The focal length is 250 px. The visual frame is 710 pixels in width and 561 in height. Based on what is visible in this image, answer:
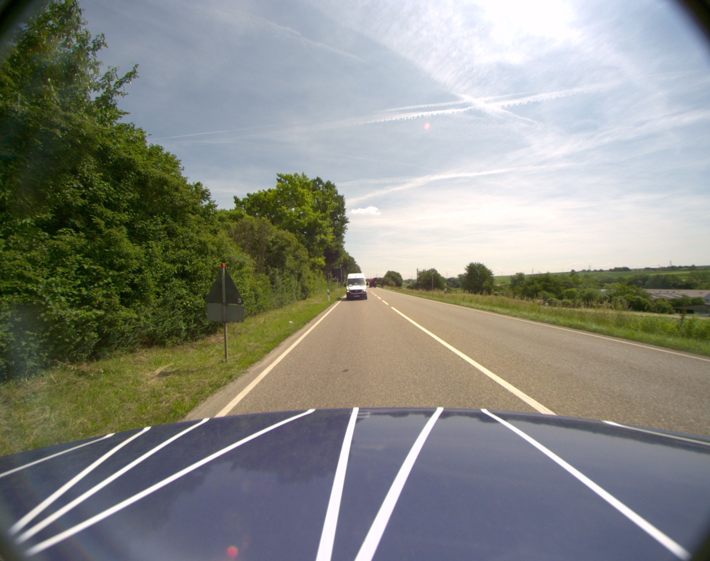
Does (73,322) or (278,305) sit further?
(278,305)

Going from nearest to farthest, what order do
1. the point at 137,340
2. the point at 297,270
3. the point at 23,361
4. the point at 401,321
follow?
the point at 23,361
the point at 137,340
the point at 401,321
the point at 297,270

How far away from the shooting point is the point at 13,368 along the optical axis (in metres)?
3.74

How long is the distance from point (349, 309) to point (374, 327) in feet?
21.7

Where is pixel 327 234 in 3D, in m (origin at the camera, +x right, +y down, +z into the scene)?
(-3.96, -6.62, 33.88)

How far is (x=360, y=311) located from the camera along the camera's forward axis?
14.6 m

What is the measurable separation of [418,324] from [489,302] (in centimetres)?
1075

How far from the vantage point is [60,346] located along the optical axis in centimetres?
437

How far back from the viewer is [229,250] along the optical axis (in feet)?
32.4

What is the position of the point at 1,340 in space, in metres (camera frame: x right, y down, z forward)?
(-5.36, 0.86, 3.76)

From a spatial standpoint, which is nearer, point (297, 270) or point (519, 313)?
point (519, 313)

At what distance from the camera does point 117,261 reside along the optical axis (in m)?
5.40

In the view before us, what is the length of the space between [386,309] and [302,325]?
650 centimetres

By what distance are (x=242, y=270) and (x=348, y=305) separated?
32.5 feet

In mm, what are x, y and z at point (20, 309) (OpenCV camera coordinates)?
(-5360, 424, 3976)

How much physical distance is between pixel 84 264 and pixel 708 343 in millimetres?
14970

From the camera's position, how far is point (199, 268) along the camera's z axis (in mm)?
8098

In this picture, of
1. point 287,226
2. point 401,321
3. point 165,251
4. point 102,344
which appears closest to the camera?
point 102,344

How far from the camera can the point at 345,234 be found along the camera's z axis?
162ft

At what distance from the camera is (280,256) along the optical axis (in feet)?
54.3

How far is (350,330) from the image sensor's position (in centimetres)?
906

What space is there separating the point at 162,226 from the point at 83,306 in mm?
2975

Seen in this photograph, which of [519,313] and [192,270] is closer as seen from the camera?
[192,270]
